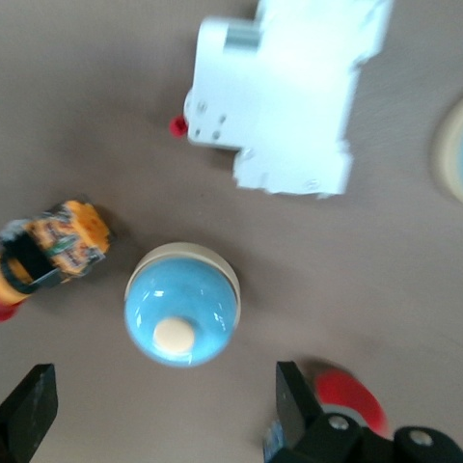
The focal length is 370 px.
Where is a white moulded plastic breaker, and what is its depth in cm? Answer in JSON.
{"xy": [270, 96], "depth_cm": 14.4}
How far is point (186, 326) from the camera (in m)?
0.18
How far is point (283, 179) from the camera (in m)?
0.15
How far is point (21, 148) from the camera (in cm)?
19.7
